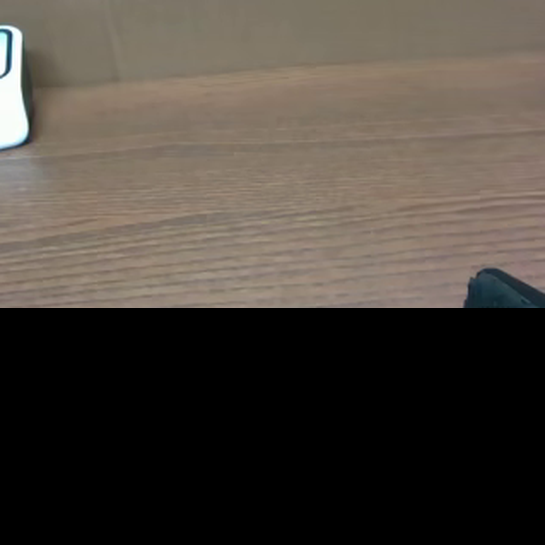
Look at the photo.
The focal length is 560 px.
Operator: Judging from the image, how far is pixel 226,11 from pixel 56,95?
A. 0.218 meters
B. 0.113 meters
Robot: A
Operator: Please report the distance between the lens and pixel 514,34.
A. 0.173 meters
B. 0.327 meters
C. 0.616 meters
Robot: C
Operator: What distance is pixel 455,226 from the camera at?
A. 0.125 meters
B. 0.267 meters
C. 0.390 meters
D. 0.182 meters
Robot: C
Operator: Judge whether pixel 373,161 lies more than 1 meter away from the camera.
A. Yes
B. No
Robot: B
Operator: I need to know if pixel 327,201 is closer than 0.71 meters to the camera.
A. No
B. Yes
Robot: B
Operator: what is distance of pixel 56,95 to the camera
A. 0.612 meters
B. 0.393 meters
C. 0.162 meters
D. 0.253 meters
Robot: A
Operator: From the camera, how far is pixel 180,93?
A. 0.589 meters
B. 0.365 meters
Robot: A
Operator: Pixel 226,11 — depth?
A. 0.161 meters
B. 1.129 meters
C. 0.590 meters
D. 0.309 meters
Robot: C
